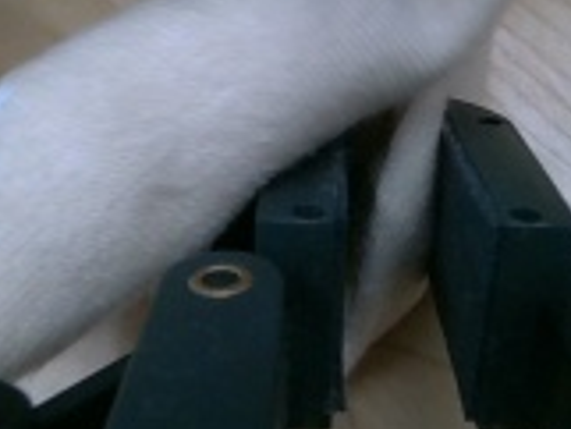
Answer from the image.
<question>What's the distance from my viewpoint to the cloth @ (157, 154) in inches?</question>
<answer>2.8</answer>
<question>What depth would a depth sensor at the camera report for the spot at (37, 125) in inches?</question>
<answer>2.7</answer>
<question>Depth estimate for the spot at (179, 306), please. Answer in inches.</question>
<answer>2.4</answer>
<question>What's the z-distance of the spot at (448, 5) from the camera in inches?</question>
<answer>3.0</answer>
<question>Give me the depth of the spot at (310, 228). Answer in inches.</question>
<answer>2.7</answer>
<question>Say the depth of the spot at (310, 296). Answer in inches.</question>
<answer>2.8</answer>
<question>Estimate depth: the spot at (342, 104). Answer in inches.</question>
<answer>2.8</answer>
